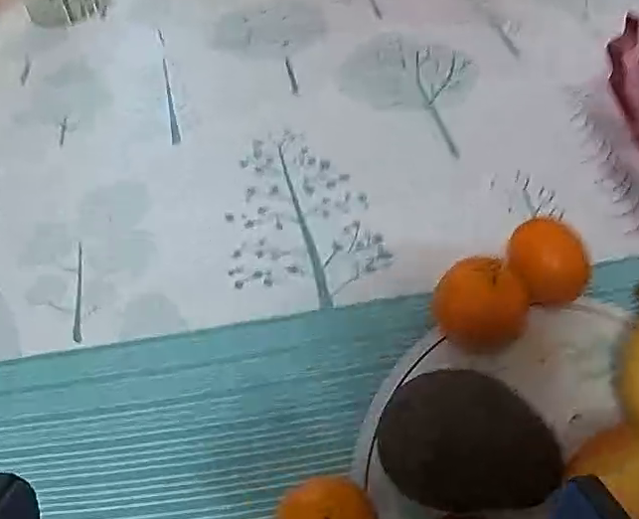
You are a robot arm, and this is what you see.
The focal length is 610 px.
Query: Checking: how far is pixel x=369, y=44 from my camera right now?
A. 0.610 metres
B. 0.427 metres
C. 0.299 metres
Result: B. 0.427 metres
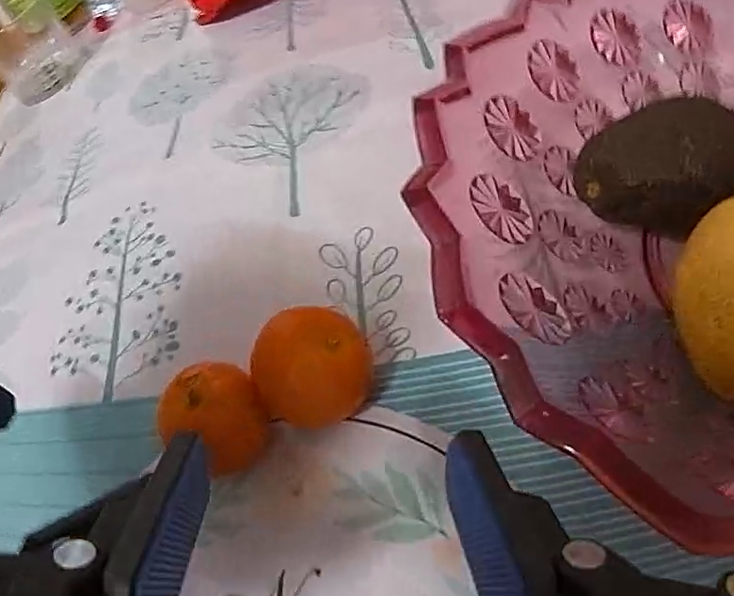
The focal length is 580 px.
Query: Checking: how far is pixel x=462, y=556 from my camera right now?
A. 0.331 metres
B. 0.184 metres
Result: B. 0.184 metres
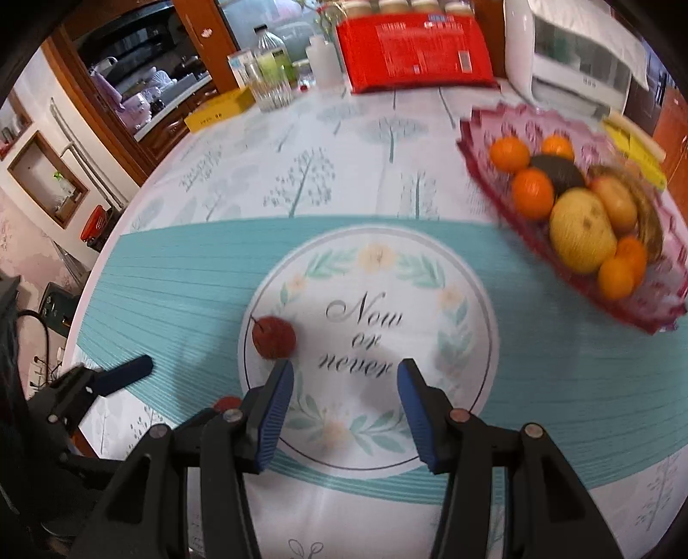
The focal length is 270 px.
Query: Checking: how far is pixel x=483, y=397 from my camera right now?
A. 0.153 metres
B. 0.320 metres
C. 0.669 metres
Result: A. 0.153 metres
